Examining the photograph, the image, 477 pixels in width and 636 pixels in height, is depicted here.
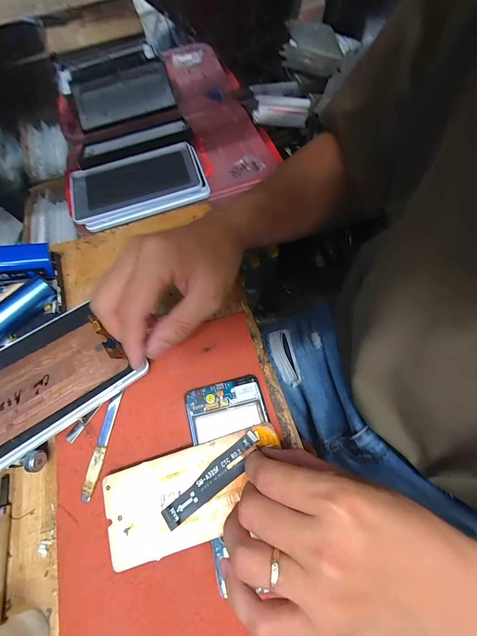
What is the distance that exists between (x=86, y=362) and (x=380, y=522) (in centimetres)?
25.7

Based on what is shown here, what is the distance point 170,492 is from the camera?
22.1 cm

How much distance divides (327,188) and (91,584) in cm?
42.0

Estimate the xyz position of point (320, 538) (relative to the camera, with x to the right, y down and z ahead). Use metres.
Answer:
(0.042, 0.118, 0.150)

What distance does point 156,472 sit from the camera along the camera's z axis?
0.229 metres

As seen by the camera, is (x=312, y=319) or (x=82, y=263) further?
(x=312, y=319)

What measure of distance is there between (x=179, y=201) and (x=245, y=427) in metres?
0.314

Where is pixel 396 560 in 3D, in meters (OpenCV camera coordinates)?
(0.081, 0.128, 0.150)

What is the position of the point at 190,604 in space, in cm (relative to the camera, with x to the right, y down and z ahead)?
(-3.8, 21.4, 19.8)

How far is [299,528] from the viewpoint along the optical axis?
157 mm

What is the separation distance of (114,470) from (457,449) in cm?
32.7

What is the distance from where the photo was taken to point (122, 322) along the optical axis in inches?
7.35

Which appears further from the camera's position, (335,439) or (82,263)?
(335,439)

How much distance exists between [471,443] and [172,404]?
0.927 ft

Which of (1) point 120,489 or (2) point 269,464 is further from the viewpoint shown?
(1) point 120,489

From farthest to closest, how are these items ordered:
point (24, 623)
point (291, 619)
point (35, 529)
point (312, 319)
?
point (312, 319)
point (35, 529)
point (24, 623)
point (291, 619)

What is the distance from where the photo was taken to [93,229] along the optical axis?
390 millimetres

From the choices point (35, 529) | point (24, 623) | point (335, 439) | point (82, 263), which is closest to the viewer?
point (24, 623)

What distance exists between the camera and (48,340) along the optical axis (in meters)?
0.269

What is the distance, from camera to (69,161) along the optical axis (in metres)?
0.453

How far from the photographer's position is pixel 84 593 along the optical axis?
7.85 inches

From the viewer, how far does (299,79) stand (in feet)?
1.738
